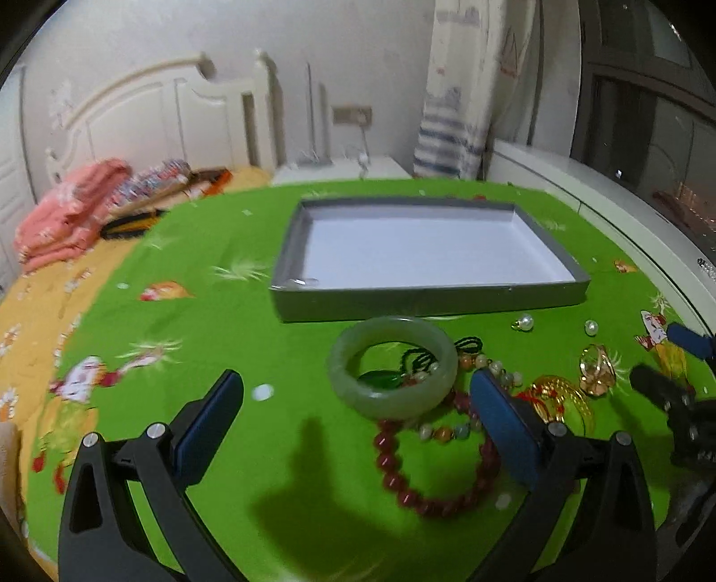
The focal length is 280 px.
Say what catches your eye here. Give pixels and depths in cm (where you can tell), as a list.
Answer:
- red bead bracelet (436, 466)
- multicoloured bead strand (495, 370)
- pale jade bangle (393, 365)
- shallow grey box (430, 300): 19.8 cm

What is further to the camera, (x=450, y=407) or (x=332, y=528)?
(x=450, y=407)

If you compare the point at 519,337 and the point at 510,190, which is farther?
the point at 510,190

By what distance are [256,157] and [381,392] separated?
1258 millimetres

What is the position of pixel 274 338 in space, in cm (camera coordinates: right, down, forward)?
(-6.1, 3.3, 19.7)

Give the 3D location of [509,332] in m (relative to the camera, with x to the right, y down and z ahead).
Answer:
(0.122, 0.030, 0.197)

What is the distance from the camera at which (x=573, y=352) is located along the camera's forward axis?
0.176 metres

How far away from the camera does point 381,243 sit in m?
0.291

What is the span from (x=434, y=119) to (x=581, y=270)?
869 millimetres

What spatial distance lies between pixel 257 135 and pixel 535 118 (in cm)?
110.3

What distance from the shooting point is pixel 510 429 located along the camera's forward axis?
0.241ft

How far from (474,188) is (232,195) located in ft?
1.422

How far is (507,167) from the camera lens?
0.645 meters

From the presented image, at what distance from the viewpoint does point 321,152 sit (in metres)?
1.142

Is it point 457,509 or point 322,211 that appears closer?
point 457,509

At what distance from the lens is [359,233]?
307 mm

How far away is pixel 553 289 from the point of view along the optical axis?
19.8 centimetres

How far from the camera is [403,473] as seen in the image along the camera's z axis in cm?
12.4
